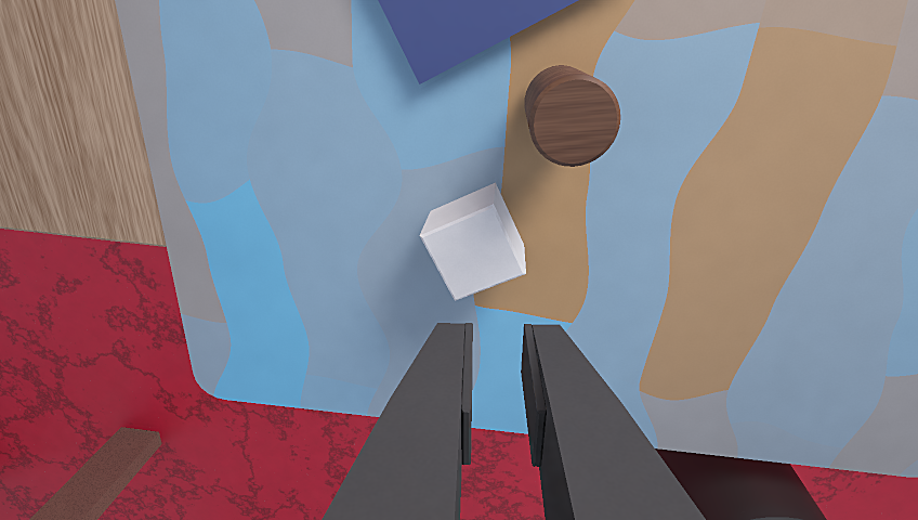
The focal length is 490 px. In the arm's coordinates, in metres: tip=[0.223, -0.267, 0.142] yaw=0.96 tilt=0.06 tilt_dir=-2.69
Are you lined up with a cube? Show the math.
Cube: at (474, 243)
Spot straight below the gripper: (501, 222)
Gap right in the image ≈ -0.012 m
Gap up in the image ≈ -0.009 m
Image right, in the arm's axes = (cos(yaw), sin(yaw)) = (cos(0.96), sin(0.96)) = (0.574, 0.819)
Image up, in the arm's axes = (-sin(yaw), cos(yaw)) = (-0.819, 0.574)
Move = gap right × image right + gap up × image up = -0.012 × (0.574, 0.819) + (-0.009) × (-0.819, 0.574) = (0.000, -0.015) m
Target = tip + move = (0.223, -0.267) + (0.000, -0.015) = (0.223, -0.282) m
Length of the move = √(0.000² + (-0.015)²) = 0.015 m
Lined up (within 0.02 m)? 0.015 < 0.02, so yes
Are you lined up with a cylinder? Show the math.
Cylinder: at (571, 115)
Spot straight below the gripper: (501, 222)
Gap right in the image ≈ 0.022 m
Gap up in the image ≈ 0.047 m
Image right, in the arm's axes = (cos(yaw), sin(yaw)) = (cos(0.96), sin(0.96)) = (0.574, 0.819)
Image up, in the arm's axes = (-sin(yaw), cos(yaw)) = (-0.819, 0.574)
Move = gap right × image right + gap up × image up = 0.022 × (0.574, 0.819) + 0.047 × (-0.819, 0.574) = (-0.026, 0.045) m
Target = tip + move = (0.223, -0.267) + (-0.026, 0.045) = (0.197, -0.222) m
Length of the move = √((-0.026)² + 0.045²) = 0.052 m
Lined up (within 0.02 m)? 0.052 ≥ 0.02, so no
